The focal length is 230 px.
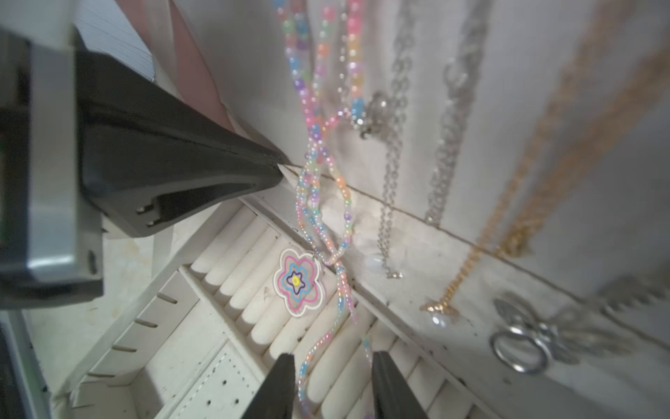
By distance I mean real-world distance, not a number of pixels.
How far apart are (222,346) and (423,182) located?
0.148 m

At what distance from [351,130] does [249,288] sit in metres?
0.123

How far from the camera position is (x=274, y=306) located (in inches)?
5.69

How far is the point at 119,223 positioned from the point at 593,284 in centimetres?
14.8

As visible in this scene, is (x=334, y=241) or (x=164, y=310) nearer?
(x=334, y=241)

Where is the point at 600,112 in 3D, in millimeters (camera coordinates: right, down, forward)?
(42, -16, 37)

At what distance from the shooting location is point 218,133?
0.100 m

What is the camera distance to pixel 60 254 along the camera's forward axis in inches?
2.38

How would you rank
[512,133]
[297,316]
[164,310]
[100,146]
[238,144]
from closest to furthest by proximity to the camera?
[512,133] → [100,146] → [238,144] → [297,316] → [164,310]

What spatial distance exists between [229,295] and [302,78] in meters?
0.137

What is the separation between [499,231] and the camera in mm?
61

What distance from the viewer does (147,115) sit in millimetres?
79

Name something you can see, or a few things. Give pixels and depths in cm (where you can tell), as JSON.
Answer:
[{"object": "jewelry box", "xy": [232, 268], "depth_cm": 16.5}, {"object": "flower pendant", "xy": [298, 284], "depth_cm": 14.2}, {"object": "pastel-beaded jewelry chain", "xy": [314, 131]}]

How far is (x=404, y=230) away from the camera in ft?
0.279

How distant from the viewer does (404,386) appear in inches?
2.85

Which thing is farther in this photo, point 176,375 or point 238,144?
point 176,375

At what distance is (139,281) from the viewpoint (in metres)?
0.272

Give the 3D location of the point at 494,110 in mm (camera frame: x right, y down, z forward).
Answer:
(31, -20, 45)
